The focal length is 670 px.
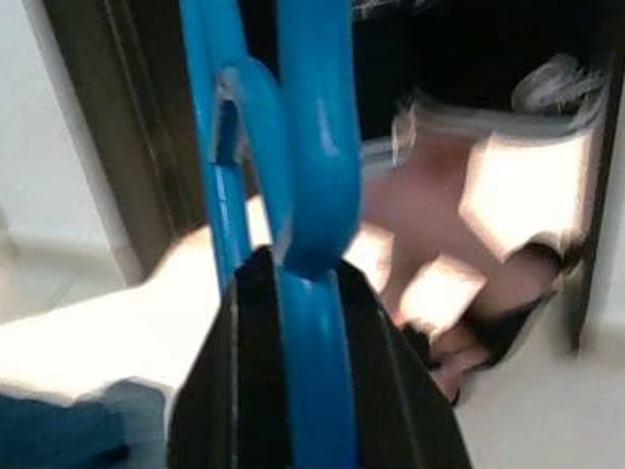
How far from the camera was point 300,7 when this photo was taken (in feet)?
0.213

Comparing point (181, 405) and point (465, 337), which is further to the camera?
point (465, 337)

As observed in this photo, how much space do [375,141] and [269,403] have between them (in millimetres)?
709

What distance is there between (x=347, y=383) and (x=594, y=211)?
96.2 cm

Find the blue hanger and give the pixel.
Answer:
(304, 108)

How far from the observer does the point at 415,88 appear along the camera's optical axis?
759 millimetres

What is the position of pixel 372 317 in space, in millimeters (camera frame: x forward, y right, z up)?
(86, 7, -10)

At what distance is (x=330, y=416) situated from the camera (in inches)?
2.79

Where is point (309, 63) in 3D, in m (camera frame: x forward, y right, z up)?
(0.065, 0.000, 0.017)

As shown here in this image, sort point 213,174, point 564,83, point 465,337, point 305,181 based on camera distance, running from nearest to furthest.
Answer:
point 305,181, point 213,174, point 564,83, point 465,337

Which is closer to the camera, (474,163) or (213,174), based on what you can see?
(213,174)

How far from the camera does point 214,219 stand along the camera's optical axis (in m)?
0.159

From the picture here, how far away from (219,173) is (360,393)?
3.18 inches

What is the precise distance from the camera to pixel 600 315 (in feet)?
3.488

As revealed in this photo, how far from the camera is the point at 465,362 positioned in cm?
109.0

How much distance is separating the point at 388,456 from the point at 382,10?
2.174 feet

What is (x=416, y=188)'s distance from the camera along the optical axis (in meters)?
0.866

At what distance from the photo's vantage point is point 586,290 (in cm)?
104.4
